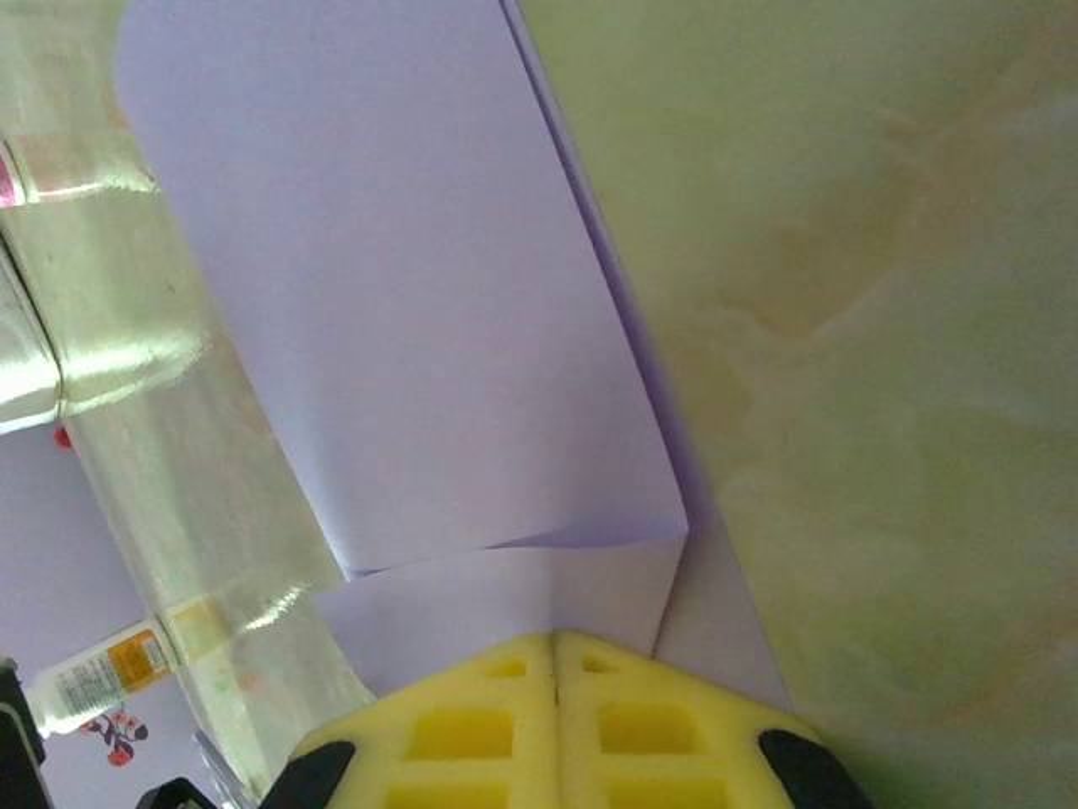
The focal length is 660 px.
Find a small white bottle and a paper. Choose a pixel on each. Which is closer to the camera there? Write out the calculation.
Small white bottle: pixel (76, 690), depth ~ 47.2 cm
Paper: pixel (406, 622), depth ~ 13.0 cm
Comparison: 13.0 < 47.2
Closer: paper
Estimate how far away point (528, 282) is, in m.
0.074
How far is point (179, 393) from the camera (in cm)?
21.0
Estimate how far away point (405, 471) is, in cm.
11.1
